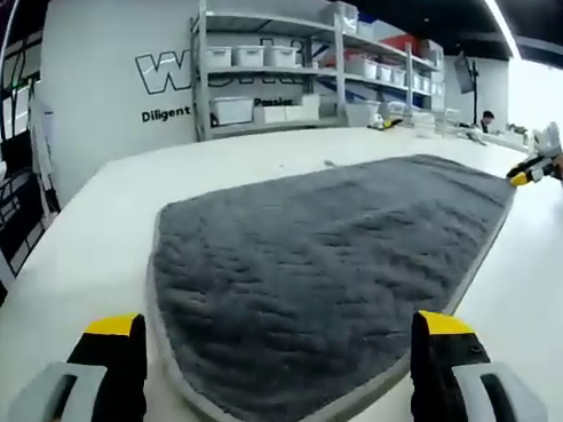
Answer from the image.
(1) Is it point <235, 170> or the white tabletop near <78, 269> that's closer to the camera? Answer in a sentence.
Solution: Looking at point <235, 170> and the white tabletop near <78, 269>, the camera sits closer to the white tabletop near <78, 269>.
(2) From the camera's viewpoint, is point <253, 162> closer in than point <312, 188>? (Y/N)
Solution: N.
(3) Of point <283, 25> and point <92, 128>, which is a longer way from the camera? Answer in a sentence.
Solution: Comparing point <283, 25> with point <92, 128>, the object at greater depth is point <283, 25>.
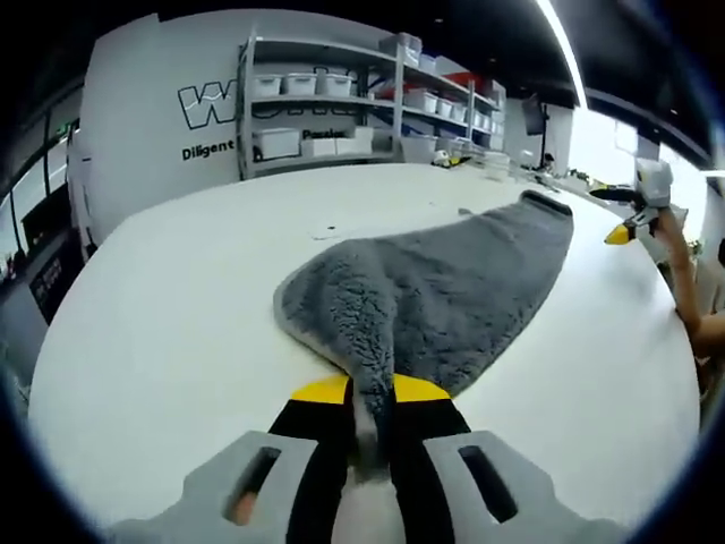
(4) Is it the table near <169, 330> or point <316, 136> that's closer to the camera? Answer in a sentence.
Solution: Looking at the table near <169, 330> and point <316, 136>, the camera sits closer to the table near <169, 330>.
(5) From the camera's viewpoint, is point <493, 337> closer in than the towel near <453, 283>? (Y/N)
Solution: Y.
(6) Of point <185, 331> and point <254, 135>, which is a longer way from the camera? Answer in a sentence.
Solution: Comparing point <185, 331> with point <254, 135>, the object at greater depth is point <254, 135>.
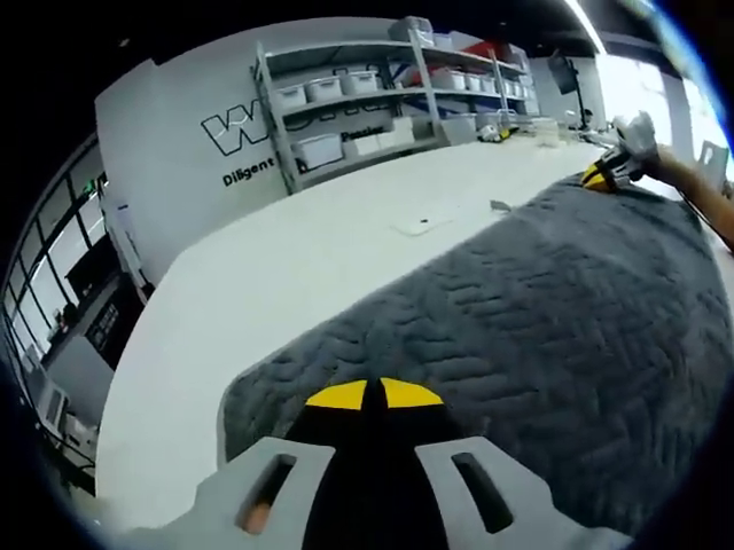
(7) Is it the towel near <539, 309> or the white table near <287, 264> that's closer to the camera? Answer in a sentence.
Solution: Looking at the towel near <539, 309> and the white table near <287, 264>, the camera sits closer to the towel.
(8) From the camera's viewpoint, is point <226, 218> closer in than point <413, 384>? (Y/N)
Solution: N.
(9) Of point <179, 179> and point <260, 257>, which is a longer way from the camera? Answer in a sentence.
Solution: Comparing point <179, 179> with point <260, 257>, the object at greater depth is point <179, 179>.
